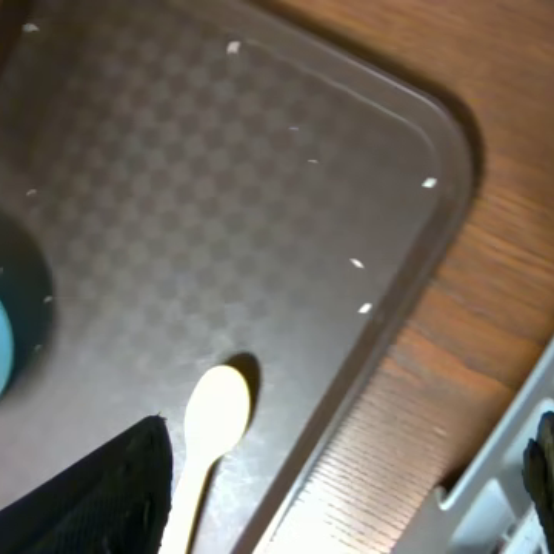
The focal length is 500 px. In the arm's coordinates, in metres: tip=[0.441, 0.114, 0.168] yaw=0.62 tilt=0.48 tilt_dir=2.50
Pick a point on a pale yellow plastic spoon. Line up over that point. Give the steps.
Pale yellow plastic spoon: at (216, 416)
Spot straight below the gripper: (395, 348)
Gap right in the image ≈ -0.098 m
Gap up in the image ≈ -0.039 m
Image right, in the arm's axes = (cos(yaw), sin(yaw)) = (cos(0.62), sin(0.62)) = (0.814, 0.581)
Image up, in the arm's axes = (-sin(yaw), cos(yaw)) = (-0.581, 0.814)
Move = gap right × image right + gap up × image up = -0.098 × (0.814, 0.581) + (-0.039) × (-0.581, 0.814) = (-0.057, -0.089) m
Target = tip + move = (0.441, 0.114) + (-0.057, -0.089) = (0.384, 0.025) m
Length of the move = √((-0.057)² + (-0.089)²) = 0.106 m
Lined up to begin with (within 0.02 m)? 0.106 ≥ 0.02, so no
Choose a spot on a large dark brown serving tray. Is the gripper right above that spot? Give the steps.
Large dark brown serving tray: at (196, 191)
Spot straight below the gripper: (395, 348)
Gap right in the image ≈ -0.114 m
Gap up in the image ≈ 0.086 m
Image right, in the arm's axes = (cos(yaw), sin(yaw)) = (cos(0.62), sin(0.62)) = (0.814, 0.581)
Image up, in the arm's axes = (-sin(yaw), cos(yaw)) = (-0.581, 0.814)
Move = gap right × image right + gap up × image up = -0.114 × (0.814, 0.581) + 0.086 × (-0.581, 0.814) = (-0.143, 0.004) m
Target = tip + move = (0.441, 0.114) + (-0.143, 0.004) = (0.298, 0.118) m
Length of the move = √((-0.143)² + 0.004²) = 0.143 m
Lined up (within 0.02 m)? 0.143 ≥ 0.02, so no
